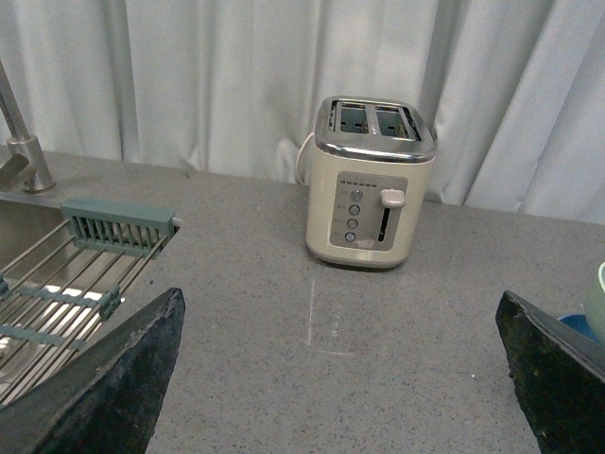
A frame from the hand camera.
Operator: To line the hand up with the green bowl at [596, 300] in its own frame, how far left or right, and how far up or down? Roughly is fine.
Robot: Right by 257 mm / down by 156 mm
